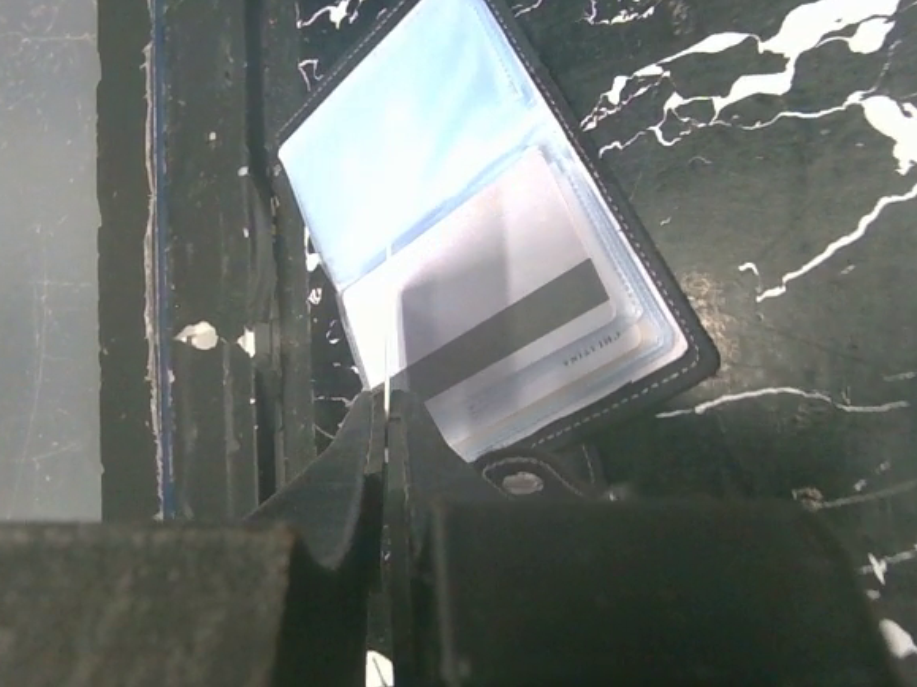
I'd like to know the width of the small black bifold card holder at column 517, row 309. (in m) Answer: roughly 0.098 m
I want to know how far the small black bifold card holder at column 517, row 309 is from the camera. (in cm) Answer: roughly 19.7 cm
